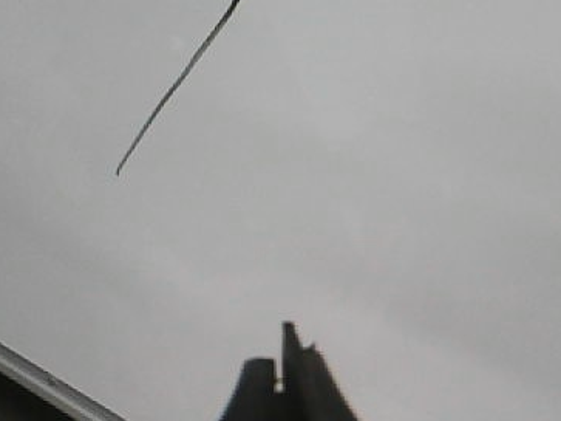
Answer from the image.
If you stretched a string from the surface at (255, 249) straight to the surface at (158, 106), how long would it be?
10 cm
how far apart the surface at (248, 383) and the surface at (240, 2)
33 cm
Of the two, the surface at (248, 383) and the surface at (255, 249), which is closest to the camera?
The surface at (248, 383)
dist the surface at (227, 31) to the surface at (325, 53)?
6 cm
